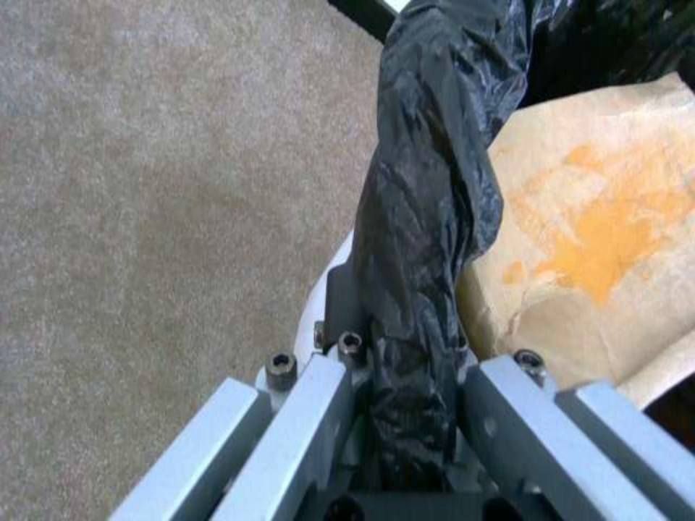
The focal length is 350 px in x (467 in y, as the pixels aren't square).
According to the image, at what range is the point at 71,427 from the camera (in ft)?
1.004

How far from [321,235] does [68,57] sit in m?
0.308

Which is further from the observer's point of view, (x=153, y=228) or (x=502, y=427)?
(x=153, y=228)

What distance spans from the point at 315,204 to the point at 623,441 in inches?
16.96

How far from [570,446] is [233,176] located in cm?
41.6

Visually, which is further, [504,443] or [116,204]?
[116,204]

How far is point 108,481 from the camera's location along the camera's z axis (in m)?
0.312

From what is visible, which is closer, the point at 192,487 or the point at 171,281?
the point at 192,487

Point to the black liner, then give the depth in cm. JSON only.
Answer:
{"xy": [427, 202], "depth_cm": 9.0}

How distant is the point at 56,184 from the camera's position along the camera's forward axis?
1.101ft

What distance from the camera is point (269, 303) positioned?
1.378 feet

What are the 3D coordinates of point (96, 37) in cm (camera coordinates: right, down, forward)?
(-27.1, -18.0, 38.1)

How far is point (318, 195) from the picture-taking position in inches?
19.17

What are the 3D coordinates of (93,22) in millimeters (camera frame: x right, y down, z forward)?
(-276, -193, 383)

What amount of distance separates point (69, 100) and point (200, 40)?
156 millimetres

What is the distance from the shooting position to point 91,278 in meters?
0.335

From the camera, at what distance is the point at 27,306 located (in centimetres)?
30.7

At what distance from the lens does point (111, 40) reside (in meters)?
0.388
